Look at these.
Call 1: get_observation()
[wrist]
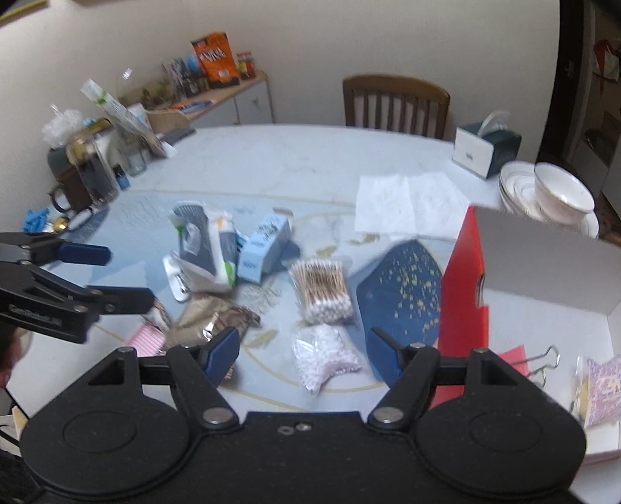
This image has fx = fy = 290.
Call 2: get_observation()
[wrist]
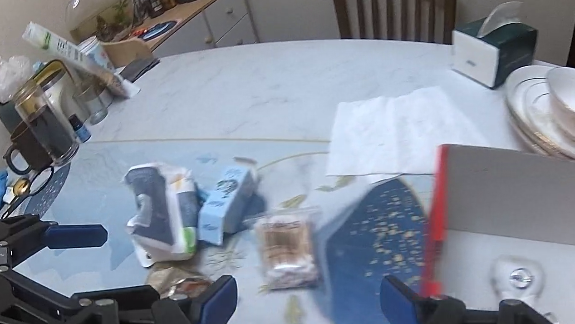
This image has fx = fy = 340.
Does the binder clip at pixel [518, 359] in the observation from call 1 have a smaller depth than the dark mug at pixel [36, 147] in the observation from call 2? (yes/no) yes
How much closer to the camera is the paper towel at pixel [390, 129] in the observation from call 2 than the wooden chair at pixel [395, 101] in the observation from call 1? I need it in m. 0.624
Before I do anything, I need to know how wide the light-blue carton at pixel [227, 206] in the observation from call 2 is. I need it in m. 0.044
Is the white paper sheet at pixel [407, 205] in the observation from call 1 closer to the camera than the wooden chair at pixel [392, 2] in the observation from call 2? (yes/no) yes
